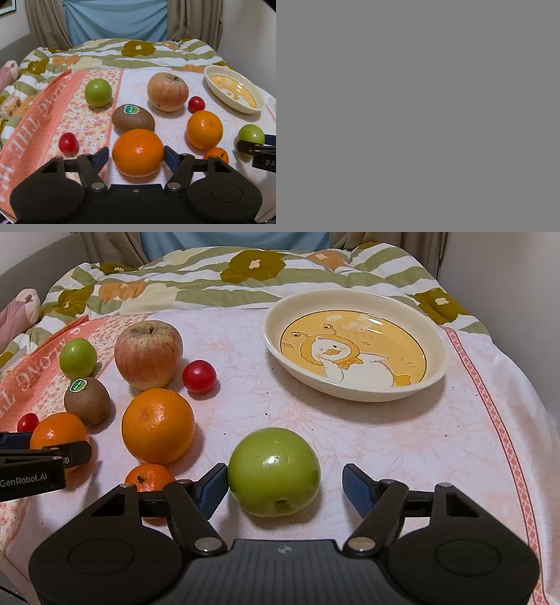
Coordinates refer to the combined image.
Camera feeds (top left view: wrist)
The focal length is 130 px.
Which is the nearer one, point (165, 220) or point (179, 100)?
point (165, 220)

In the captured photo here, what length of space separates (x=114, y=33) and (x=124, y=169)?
1532mm

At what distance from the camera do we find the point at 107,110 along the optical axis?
238 mm

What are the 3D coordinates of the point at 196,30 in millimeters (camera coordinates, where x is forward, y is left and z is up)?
(965, -611, 913)

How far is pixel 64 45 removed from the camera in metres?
1.132

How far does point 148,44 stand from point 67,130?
2.987 feet

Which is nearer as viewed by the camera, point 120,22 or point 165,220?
point 165,220

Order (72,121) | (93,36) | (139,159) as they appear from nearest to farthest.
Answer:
(139,159)
(72,121)
(93,36)

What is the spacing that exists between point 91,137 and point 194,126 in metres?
0.156

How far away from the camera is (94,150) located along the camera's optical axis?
182 millimetres

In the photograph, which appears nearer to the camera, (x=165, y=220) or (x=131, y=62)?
(x=165, y=220)

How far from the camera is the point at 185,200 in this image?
50 mm

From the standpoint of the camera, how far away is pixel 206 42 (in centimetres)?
114.0

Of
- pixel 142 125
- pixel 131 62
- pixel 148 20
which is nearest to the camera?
pixel 142 125

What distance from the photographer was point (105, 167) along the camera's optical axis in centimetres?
16.4

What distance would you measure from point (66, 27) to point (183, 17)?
4.059ft

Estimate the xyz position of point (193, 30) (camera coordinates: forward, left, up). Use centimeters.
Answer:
(96.4, -57.2, 88.9)

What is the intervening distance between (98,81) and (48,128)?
134 millimetres

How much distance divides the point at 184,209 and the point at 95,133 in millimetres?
183

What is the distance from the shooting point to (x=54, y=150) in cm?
17.9

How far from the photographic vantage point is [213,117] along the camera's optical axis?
16.2cm

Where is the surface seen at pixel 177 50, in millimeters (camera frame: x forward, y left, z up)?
(959, -352, 604)

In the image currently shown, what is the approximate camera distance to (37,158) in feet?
0.525
